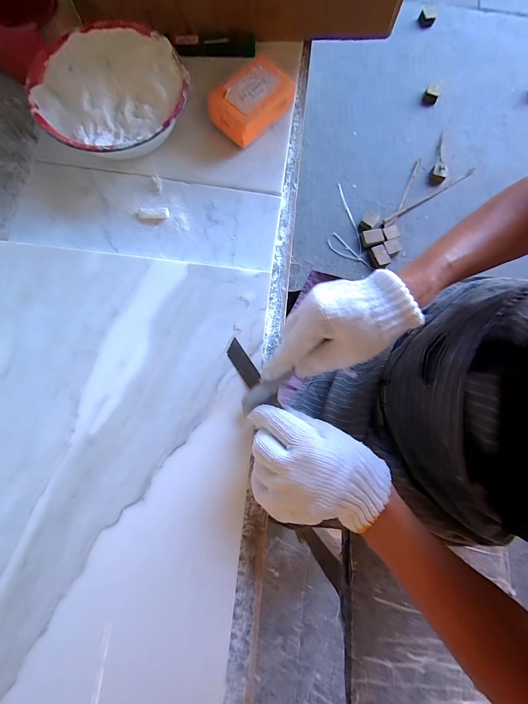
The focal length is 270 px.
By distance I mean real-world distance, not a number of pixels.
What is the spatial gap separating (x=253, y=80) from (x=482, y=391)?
420 mm

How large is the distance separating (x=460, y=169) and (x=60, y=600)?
5.652 feet

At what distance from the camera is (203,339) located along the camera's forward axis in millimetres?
292

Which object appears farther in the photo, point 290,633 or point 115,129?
point 290,633

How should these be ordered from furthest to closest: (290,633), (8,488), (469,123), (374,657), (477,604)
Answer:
(469,123), (290,633), (374,657), (8,488), (477,604)

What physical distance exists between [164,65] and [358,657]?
2.653 feet

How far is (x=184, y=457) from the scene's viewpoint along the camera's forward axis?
0.272m

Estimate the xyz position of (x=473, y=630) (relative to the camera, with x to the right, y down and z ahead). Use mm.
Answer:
(162, 216, 212)

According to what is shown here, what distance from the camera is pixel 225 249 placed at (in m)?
0.322

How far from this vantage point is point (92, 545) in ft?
0.833

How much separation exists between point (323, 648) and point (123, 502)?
1185mm

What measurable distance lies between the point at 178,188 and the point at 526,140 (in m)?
1.713

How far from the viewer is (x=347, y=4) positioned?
0.339 m

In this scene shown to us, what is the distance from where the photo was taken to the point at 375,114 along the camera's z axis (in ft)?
3.903

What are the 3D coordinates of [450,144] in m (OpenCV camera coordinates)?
(0.816, -0.908, 1.198)

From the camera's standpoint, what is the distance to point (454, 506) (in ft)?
0.933

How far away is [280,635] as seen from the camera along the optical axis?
96.6cm

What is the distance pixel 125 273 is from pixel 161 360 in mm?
108

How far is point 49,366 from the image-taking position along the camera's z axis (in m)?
0.280

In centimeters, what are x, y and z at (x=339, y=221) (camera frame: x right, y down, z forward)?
(32.3, -55.8, 117.1)

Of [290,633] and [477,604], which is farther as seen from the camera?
[290,633]

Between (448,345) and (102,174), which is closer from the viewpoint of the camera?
(448,345)

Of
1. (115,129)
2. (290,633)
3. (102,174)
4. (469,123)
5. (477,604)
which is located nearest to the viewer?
(477,604)
